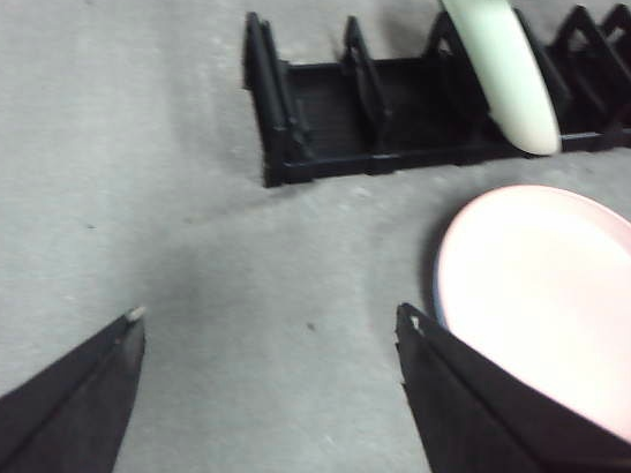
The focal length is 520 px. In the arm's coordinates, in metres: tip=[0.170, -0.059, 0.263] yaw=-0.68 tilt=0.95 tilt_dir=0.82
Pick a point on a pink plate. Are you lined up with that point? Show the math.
Pink plate: pixel (533, 288)
Going straight down, the gripper lands at: (235, 462)
Offset right in the image ~ 0.224 m
Offset up in the image ~ 0.121 m
Image right, in the arm's axes = (cos(yaw), sin(yaw)) = (cos(-0.68), sin(-0.68)) = (0.778, -0.629)
Image up, in the arm's axes = (-sin(yaw), cos(yaw)) = (0.629, 0.778)
Move = offset right * image right + offset up * image up = 0.224 * (0.778, -0.629) + 0.121 * (0.629, 0.778) = (0.250, -0.047) m
Goal = tip + move = (0.170, -0.059) + (0.250, -0.047) = (0.420, -0.106) m
Distance to move = sqrt(0.250**2 + (-0.047)**2) = 0.254 m
Lined up (within 0.02 m)? 0.254 >= 0.02, so no
